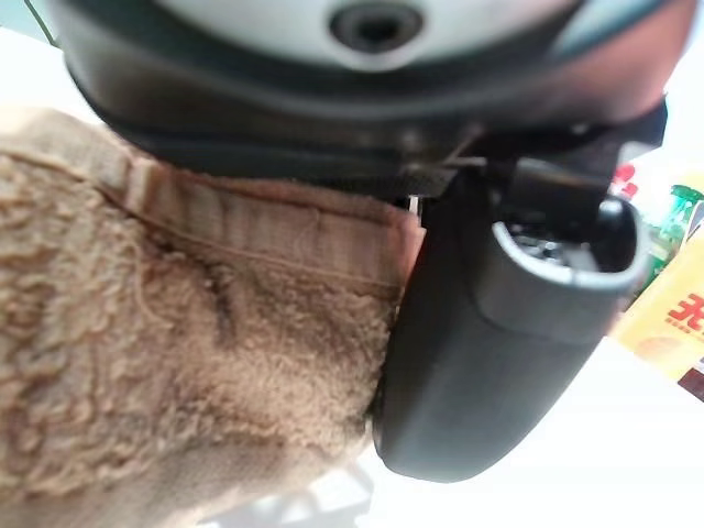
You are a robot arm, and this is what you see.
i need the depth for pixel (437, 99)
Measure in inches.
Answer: 2.0 inches
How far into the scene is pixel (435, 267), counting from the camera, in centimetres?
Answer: 6.3 centimetres
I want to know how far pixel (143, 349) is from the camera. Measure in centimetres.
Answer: 5.9 centimetres
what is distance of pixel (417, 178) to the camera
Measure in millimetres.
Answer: 64 millimetres
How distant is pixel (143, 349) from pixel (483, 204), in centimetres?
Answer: 6.4 centimetres
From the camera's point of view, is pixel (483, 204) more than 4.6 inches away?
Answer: No
